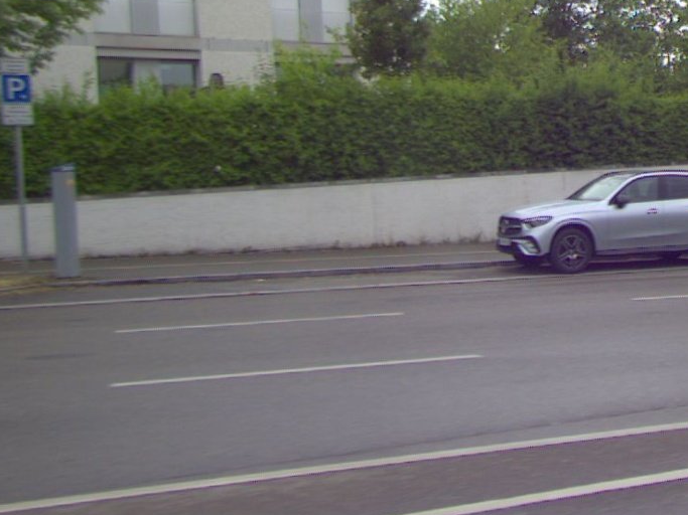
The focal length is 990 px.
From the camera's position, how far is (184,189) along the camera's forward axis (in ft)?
69.3

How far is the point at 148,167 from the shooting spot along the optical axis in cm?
2108

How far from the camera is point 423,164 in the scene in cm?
2239

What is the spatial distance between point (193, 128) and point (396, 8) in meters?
5.62

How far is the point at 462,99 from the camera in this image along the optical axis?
889 inches

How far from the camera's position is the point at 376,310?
1141 cm

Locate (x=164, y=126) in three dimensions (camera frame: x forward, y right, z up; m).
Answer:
(21.17, -3.44, 2.54)

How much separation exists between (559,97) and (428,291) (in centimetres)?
1123

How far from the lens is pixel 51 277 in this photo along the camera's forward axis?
16.2 m

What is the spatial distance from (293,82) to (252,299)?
9.61 m

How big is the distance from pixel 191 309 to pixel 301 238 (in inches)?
375

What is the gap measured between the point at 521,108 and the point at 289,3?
12.6 metres

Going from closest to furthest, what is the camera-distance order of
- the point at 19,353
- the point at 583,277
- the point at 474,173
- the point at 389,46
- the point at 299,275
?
1. the point at 19,353
2. the point at 583,277
3. the point at 299,275
4. the point at 474,173
5. the point at 389,46

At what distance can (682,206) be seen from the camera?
645 inches

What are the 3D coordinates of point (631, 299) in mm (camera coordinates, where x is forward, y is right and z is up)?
(11634, 3407, -512)

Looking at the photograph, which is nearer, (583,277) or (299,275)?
(583,277)

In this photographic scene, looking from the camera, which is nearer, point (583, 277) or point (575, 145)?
point (583, 277)

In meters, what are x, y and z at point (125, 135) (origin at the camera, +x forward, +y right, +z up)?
(21.00, -4.12, 2.34)

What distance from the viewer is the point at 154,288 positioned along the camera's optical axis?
572 inches

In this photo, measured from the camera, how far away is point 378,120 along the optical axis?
22118 mm

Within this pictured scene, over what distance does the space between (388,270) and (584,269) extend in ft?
10.2

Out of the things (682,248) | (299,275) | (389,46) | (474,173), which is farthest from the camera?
(389,46)

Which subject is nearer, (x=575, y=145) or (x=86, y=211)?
(x=86, y=211)
